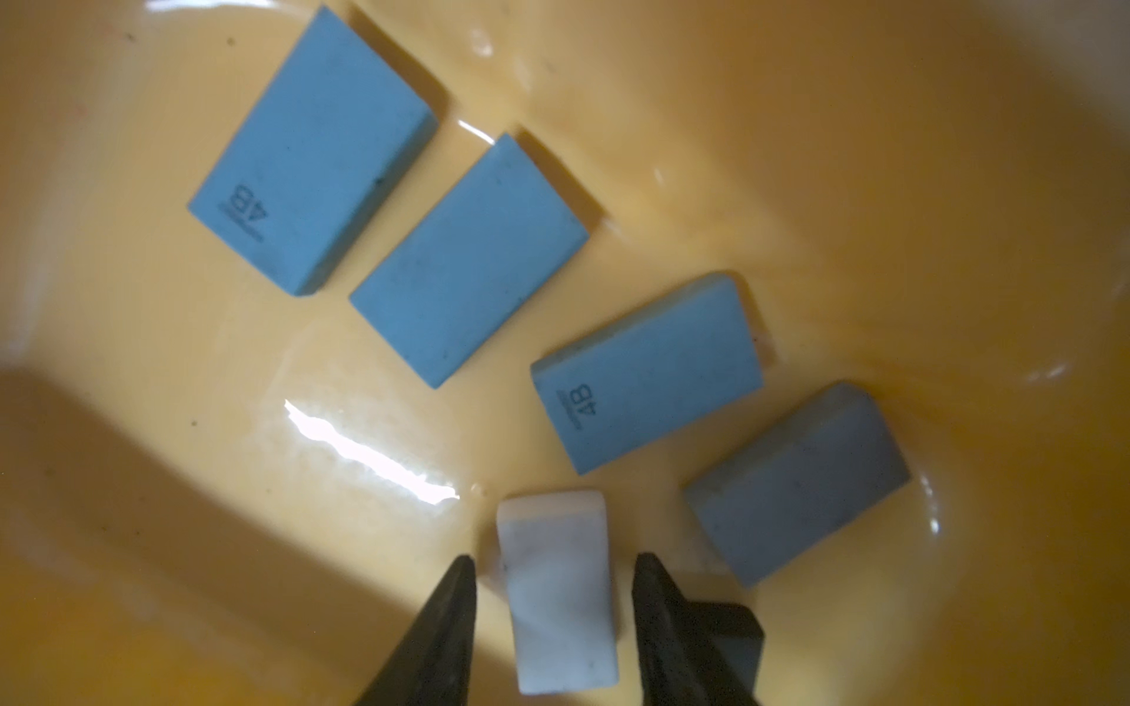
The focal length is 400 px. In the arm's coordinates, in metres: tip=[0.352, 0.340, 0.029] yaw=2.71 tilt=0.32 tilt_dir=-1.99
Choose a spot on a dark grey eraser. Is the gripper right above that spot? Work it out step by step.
Dark grey eraser: at (821, 466)
Spot straight below the gripper: (558, 577)
Offset right in the image ~ 0.056 m
Offset up in the image ~ 0.030 m
Image right, in the arm's axes = (cos(yaw), sin(yaw)) = (cos(2.71), sin(2.71)) = (-0.908, 0.418)
Image up, in the arm's axes = (-sin(yaw), cos(yaw)) = (-0.418, -0.908)
Move = offset right * image right + offset up * image up = 0.056 * (-0.908, 0.418) + 0.030 * (-0.418, -0.908) = (-0.063, -0.004) m
Goal = tip + move = (0.352, 0.340) + (-0.063, -0.004) = (0.289, 0.336) m
Length of the move = sqrt((-0.063)**2 + (-0.004)**2) = 0.063 m
Lined up (within 0.02 m)? 0.063 >= 0.02, so no
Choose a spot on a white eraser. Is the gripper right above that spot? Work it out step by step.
White eraser: at (551, 528)
Spot straight below the gripper: (558, 577)
Offset right in the image ~ -0.002 m
Offset up in the image ~ 0.014 m
Image right, in the arm's axes = (cos(yaw), sin(yaw)) = (cos(2.71), sin(2.71)) = (-0.908, 0.418)
Image up, in the arm's axes = (-sin(yaw), cos(yaw)) = (-0.418, -0.908)
Move = offset right * image right + offset up * image up = -0.002 * (-0.908, 0.418) + 0.014 * (-0.418, -0.908) = (-0.004, -0.014) m
Goal = tip + move = (0.352, 0.340) + (-0.004, -0.014) = (0.348, 0.326) m
Length of the move = sqrt((-0.004)**2 + (-0.014)**2) = 0.015 m
Lined up (within 0.02 m)? 0.015 < 0.02, so yes
